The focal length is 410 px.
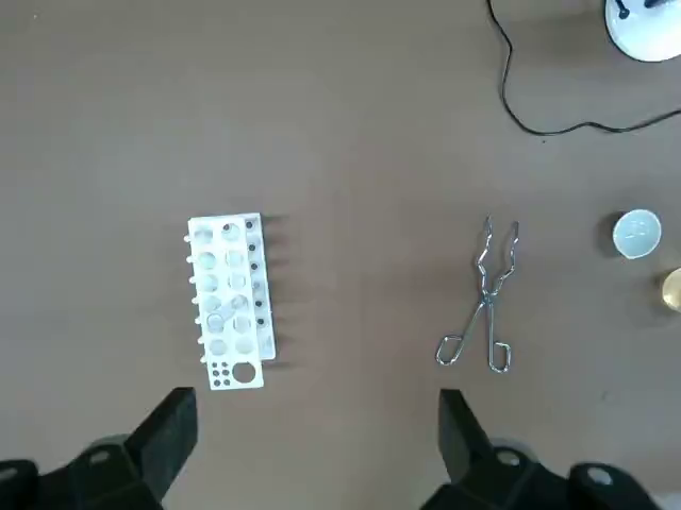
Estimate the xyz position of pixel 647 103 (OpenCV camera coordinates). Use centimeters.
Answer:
(41.5, -21.4, 55.6)

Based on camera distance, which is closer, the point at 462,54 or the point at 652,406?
the point at 462,54

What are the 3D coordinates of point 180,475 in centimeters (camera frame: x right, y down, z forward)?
(-26.5, 35.2, 67.0)

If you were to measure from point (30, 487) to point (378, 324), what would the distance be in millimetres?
542

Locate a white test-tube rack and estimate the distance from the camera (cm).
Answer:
[230, 303], 51.8 cm

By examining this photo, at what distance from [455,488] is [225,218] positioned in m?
0.472

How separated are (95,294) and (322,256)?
1.146 ft

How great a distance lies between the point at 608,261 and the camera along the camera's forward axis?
0.595m

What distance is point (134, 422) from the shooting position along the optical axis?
65.4 centimetres

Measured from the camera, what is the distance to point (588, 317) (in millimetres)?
611

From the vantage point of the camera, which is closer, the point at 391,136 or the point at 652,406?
the point at 391,136

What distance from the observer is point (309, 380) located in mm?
636

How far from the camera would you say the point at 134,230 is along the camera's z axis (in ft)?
1.967

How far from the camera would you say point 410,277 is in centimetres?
60.5

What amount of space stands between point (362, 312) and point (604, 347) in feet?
1.218

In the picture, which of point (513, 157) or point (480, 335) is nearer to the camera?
point (513, 157)

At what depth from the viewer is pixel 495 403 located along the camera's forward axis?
2.092 feet

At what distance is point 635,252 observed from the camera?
0.570 m
